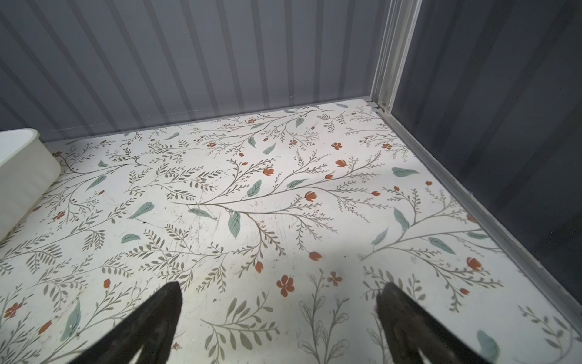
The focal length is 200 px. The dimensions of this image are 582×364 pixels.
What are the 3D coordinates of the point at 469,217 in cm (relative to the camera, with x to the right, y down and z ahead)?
(20.5, 4.1, 22.0)

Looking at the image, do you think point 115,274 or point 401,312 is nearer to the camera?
point 401,312

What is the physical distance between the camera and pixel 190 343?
167 mm

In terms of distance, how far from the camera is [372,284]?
18.5cm

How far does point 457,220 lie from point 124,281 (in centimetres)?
35.3

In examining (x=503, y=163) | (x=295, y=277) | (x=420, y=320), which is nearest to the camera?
(x=420, y=320)

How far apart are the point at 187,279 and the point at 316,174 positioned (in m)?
0.191

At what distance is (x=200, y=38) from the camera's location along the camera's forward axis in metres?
0.366

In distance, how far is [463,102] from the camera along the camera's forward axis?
28.5 cm

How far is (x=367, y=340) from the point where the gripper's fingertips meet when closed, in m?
0.116

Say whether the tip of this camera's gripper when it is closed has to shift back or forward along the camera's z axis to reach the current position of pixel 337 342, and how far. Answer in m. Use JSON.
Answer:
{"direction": "forward", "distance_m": 0.065}

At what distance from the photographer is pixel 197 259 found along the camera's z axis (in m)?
0.216

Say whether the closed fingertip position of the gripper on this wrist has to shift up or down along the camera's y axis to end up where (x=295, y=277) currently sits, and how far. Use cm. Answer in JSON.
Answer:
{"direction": "down", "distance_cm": 3.9}

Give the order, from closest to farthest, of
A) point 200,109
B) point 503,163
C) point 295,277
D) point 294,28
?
1. point 295,277
2. point 503,163
3. point 294,28
4. point 200,109

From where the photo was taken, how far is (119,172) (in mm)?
327

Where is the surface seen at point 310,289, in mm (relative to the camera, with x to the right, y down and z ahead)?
(28, 96, 187)

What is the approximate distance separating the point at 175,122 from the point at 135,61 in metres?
0.124

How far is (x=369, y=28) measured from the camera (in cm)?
38.4

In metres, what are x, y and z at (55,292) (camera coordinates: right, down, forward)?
(-0.226, 0.109, 0.205)

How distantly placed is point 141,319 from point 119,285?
0.183 metres

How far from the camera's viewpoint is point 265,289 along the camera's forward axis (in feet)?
0.622

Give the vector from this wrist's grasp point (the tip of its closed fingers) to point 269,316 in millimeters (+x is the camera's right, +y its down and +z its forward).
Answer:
(-9, 61, 80)

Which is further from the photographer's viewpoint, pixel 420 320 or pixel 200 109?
pixel 200 109

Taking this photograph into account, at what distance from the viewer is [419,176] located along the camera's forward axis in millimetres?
266

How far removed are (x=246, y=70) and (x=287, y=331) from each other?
40.7 cm

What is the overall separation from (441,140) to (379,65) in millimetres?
197

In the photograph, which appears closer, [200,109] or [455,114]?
[455,114]
